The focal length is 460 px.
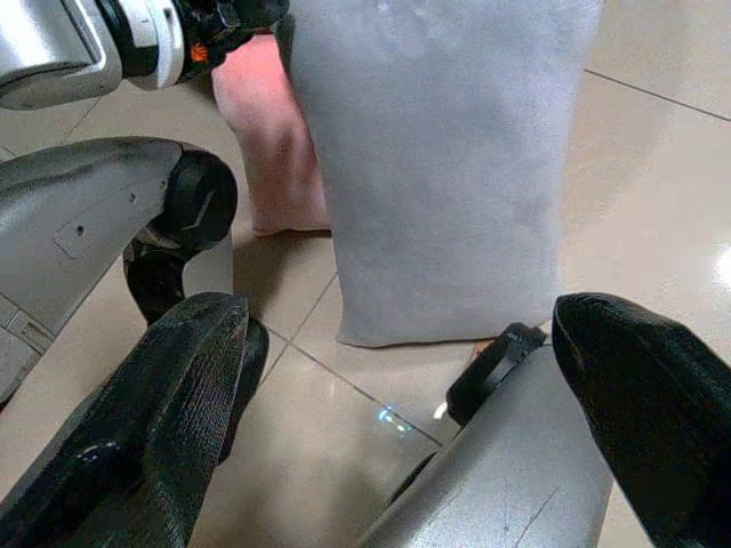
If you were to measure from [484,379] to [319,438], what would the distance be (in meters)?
0.383

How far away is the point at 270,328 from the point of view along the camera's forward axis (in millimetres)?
641

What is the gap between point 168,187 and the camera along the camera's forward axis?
14.19 inches

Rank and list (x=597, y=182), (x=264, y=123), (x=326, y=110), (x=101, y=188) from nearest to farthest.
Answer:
(x=101, y=188), (x=326, y=110), (x=264, y=123), (x=597, y=182)

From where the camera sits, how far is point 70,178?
10.95 inches

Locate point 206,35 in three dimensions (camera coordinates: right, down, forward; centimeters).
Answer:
(-9.1, -13.6, 27.1)

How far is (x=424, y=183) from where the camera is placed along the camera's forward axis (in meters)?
0.377

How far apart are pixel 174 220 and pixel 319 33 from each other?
18.1 centimetres

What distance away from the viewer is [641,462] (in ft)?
0.249

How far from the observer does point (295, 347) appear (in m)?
0.629

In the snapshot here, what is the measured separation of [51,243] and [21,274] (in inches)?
0.92

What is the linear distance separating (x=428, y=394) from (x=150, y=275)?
347 mm

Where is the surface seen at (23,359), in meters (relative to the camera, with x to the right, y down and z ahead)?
(-0.188, 0.050, 0.258)

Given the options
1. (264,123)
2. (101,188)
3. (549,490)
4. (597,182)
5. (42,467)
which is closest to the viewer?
(42,467)

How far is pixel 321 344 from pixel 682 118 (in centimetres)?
57.0

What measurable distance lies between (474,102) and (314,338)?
1.273ft

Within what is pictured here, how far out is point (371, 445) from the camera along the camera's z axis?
22.49 inches

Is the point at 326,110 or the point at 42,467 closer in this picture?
the point at 42,467

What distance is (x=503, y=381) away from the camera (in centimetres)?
22.6

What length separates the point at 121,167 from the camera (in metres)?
0.315

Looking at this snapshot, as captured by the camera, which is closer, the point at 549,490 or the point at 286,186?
the point at 549,490

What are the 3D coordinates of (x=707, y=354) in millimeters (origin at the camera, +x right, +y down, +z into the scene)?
(51, 13, 69)
